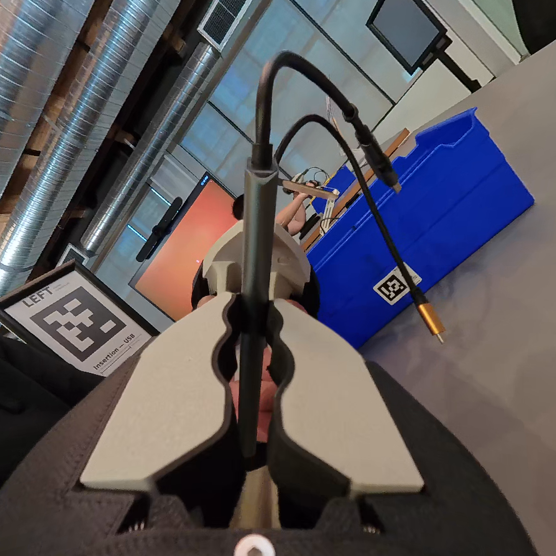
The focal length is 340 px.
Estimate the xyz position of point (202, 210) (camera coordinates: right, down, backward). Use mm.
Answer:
(-886, -715, -3923)

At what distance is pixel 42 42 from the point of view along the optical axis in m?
2.396

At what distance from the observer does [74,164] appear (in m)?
3.271

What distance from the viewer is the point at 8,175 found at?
9.139 ft

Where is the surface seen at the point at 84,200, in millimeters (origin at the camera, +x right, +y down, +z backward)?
(-2811, -1070, -4859)

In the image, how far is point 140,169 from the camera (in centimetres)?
457.8

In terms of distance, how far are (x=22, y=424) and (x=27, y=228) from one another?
383.8 centimetres

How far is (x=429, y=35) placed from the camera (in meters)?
1.603

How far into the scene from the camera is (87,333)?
0.770 meters

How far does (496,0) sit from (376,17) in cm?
385.4

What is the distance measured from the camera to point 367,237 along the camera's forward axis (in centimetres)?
35.3

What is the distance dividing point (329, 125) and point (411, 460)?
325mm

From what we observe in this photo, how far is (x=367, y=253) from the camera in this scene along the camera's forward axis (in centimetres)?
35.9

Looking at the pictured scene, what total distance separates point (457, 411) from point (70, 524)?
0.226 meters

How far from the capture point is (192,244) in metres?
4.001

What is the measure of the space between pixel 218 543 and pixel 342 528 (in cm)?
2.1

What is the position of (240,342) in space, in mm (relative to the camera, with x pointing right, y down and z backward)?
(-15, 26, -126)
